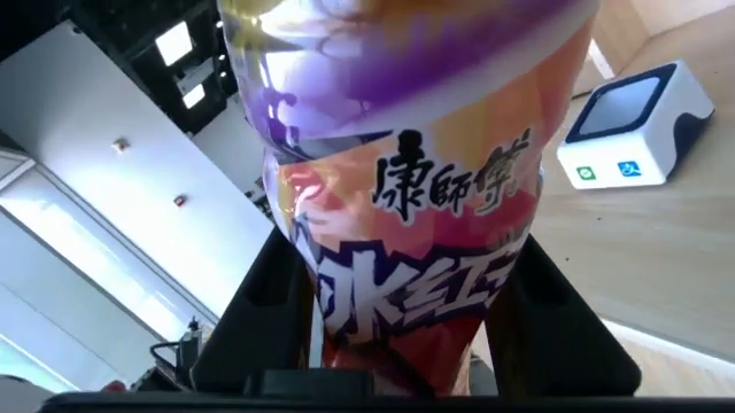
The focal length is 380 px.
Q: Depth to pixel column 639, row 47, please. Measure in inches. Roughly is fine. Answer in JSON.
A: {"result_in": 23}
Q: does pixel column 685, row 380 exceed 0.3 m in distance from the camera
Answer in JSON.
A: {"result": false}
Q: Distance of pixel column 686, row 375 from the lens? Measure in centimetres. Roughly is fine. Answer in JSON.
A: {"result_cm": 21}
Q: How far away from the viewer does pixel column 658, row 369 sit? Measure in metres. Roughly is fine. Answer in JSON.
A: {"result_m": 0.22}
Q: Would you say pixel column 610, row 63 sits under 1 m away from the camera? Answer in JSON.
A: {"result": true}
